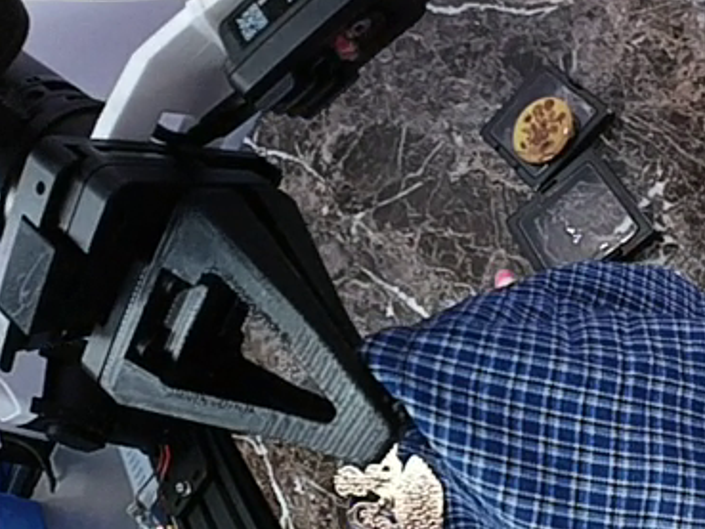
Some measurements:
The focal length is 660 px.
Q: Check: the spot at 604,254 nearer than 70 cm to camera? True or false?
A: True
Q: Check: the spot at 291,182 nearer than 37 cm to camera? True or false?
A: False
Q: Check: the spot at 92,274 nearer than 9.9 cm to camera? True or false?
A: False
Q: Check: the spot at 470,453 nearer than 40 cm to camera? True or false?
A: True
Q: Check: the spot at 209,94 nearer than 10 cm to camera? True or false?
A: False
